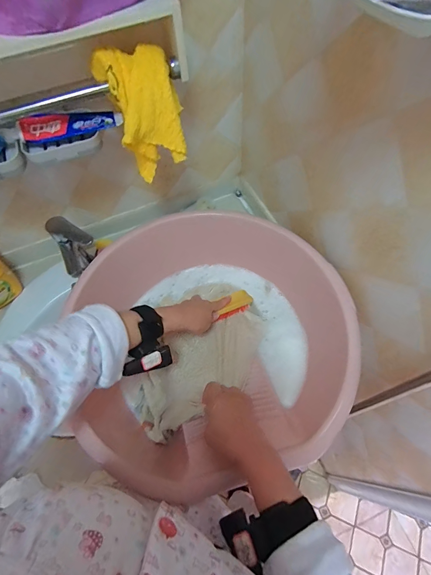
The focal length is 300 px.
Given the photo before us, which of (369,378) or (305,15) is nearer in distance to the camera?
(305,15)

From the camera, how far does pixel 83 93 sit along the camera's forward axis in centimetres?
45.9

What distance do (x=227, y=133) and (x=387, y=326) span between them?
541mm

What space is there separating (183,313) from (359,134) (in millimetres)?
339

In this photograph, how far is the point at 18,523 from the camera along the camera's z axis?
212mm

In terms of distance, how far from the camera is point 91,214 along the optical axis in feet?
2.474

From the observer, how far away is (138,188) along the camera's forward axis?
2.441 feet

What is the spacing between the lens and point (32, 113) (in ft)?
1.554

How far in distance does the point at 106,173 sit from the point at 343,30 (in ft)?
1.683

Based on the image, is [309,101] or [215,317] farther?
[215,317]

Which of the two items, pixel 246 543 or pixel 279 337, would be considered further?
pixel 279 337

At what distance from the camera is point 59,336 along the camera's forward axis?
323 mm

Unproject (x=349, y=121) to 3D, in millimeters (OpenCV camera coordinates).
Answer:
(174, -216, 394)

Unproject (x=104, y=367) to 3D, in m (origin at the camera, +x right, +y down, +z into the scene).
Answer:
(-0.131, 0.096, 0.359)

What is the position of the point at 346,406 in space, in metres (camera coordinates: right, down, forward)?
(0.181, 0.164, 0.418)

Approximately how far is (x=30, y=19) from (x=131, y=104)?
13.9 centimetres

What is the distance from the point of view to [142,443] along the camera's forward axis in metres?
0.534

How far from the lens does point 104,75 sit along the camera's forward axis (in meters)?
0.446

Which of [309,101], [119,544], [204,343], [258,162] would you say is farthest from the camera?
[258,162]

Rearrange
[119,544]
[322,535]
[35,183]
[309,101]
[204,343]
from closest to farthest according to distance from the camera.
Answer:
[119,544]
[322,535]
[309,101]
[204,343]
[35,183]

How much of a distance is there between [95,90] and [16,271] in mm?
528

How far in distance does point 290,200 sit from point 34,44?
1.555 ft

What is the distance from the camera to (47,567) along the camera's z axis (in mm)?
187
